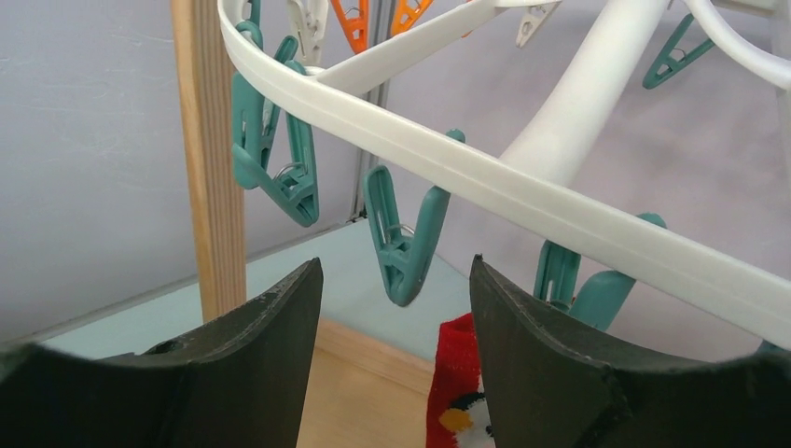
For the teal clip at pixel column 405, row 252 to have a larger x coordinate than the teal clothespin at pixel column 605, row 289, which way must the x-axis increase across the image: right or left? left
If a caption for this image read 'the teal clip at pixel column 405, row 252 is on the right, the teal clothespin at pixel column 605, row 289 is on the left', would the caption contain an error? yes
